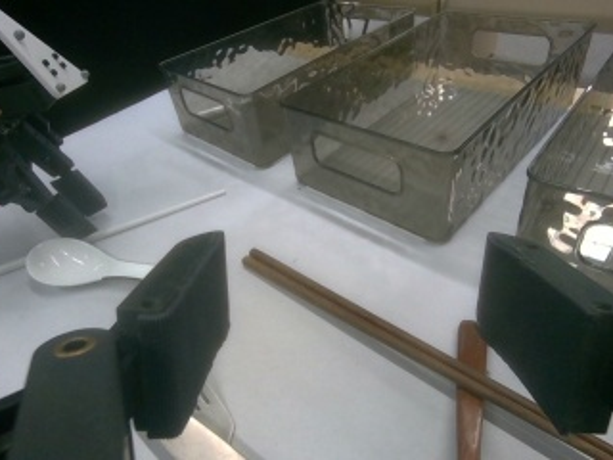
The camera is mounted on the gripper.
Prompt: does point (62, 269) sit further than 150 millimeters away from the lens
Return a boolean.
Response: true

Prompt: Find out if point (460, 221) is farther than 500 millimeters from the camera
Return a boolean.
Response: false

Prompt: Estimate depth: point (246, 60). Roughly is fine. Reply in plain English.
Response: Roughly 510 millimeters.

Prompt: Looking at this photo, what's the depth of point (512, 332)? Roughly is fine. Reply in plain English.
Response: About 90 millimeters from the camera.

Prompt: Find the depth of point (408, 135). Roughly is fine. Reply in plain English.
Response: Close to 410 millimeters.

Prompt: i need the depth for point (301, 29)
Roughly is fine. Reply in plain English.
Response: About 544 millimeters from the camera.

Prompt: Depth to point (338, 250), please. Roughly is fine. Reply in plain English.
Response: Depth: 308 millimeters.

